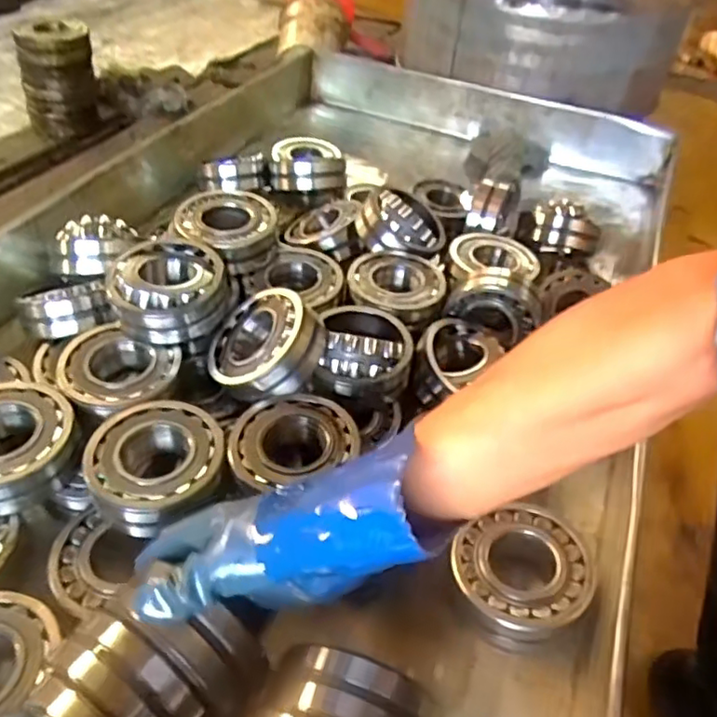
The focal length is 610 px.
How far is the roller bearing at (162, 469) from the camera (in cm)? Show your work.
Edges: (81, 463), (224, 463)
Real size ≈ 12.5 cm
Size in the image = 224 - 81 = 143 px
Depth = focal length * real size / size in the image = 610 * 12.5 / 143 = 53.3 cm
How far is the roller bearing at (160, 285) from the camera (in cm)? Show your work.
Edges: (106, 291), (230, 291)
Real size ≈ 13.2 cm
Size in the image = 230 - 106 = 124 px
Depth = focal length * real size / size in the image = 610 * 13.2 / 124 = 64.9 cm
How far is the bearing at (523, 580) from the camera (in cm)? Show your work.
Edges: (489, 514), (560, 629)
Real size ≈ 11.7 cm
Size in the image = sqrt((560 - 489)^2 + (629 - 514)^2) = 135 px
Depth = focal length * real size / size in the image = 610 * 11.7 / 135 = 52.9 cm
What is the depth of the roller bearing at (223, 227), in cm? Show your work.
Edges: (169, 230), (278, 230)
Real size ≈ 13.2 cm
Size in the image = 278 - 169 = 109 px
Depth = focal length * real size / size in the image = 610 * 13.2 / 109 = 73.9 cm
